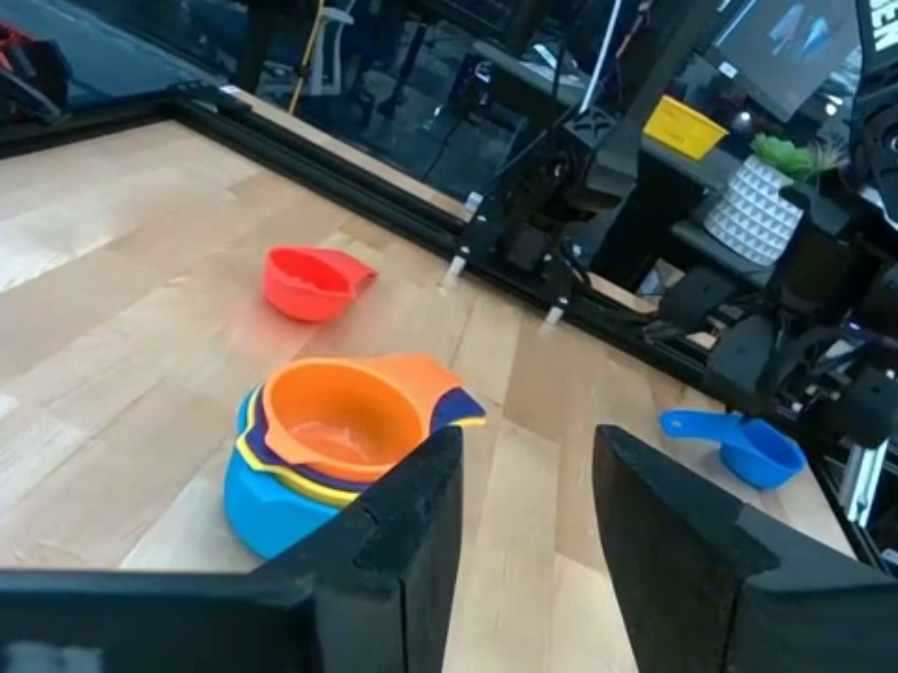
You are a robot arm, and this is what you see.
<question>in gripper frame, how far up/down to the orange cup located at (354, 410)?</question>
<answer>Go 0.078 m down.</answer>
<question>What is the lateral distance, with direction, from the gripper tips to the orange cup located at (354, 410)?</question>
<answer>Roughly 0.068 m left.</answer>
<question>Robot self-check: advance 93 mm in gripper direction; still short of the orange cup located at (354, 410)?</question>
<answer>yep</answer>
